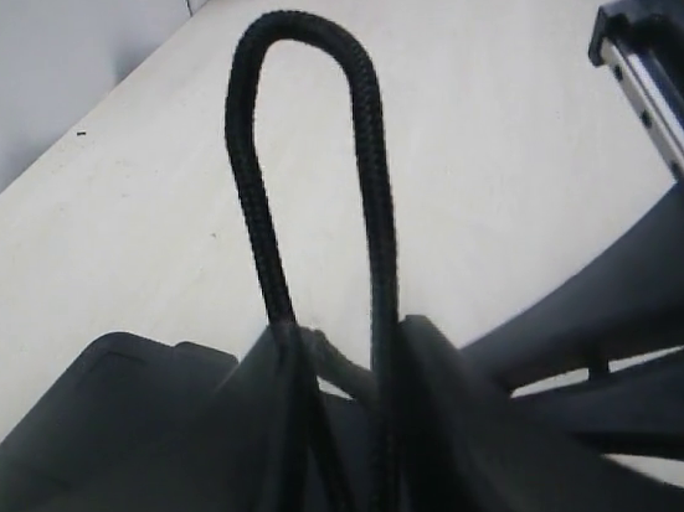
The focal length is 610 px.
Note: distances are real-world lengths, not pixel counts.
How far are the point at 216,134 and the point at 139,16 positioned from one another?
20.3cm

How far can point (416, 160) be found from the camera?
0.429 metres

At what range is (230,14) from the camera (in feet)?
2.218

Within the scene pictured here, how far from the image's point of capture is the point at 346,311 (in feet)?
1.063

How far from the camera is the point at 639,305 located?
0.418 feet

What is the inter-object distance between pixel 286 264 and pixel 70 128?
265mm

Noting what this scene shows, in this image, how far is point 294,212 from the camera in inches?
15.45

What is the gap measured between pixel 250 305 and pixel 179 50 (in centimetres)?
37.9

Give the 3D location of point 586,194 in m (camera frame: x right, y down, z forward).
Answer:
(0.155, -0.039, 0.387)

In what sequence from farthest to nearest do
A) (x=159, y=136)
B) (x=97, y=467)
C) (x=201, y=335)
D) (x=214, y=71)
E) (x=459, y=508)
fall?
(x=214, y=71) → (x=159, y=136) → (x=201, y=335) → (x=97, y=467) → (x=459, y=508)

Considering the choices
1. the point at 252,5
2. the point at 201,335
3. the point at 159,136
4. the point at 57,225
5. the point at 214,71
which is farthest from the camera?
the point at 252,5

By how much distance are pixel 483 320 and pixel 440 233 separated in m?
0.072

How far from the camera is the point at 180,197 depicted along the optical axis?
414mm

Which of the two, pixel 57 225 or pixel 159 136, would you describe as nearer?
pixel 57 225

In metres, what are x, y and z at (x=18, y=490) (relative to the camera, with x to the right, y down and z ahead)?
(-0.104, 0.075, 0.202)

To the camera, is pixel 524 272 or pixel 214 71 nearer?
pixel 524 272

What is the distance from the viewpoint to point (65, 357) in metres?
0.314

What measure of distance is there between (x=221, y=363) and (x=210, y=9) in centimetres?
57.2

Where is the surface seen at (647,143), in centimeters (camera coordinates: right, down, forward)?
(21.3, -7.9, 42.6)

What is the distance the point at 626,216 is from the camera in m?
0.368

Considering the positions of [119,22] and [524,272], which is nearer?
[524,272]

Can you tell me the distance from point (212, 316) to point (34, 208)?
0.578 ft

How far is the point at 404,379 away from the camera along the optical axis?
115 mm
